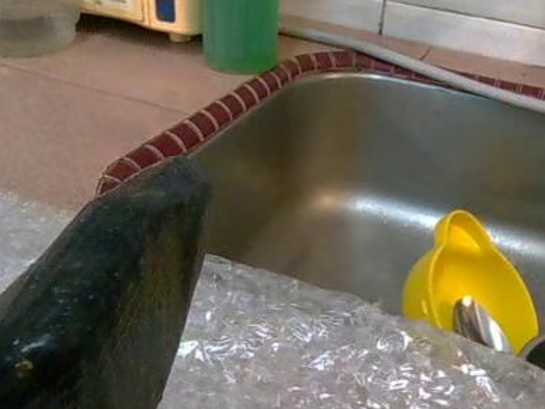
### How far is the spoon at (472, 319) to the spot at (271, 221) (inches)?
Roughly 7.8 in.

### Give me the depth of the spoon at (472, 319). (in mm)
404 mm, roughly.

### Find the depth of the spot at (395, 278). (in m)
Looks like 0.499 m.

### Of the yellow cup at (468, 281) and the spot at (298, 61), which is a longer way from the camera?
The spot at (298, 61) lies farther out.

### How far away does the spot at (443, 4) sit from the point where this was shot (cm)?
Around 54.6 cm.

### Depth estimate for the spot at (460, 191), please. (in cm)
That's 53.3 cm.

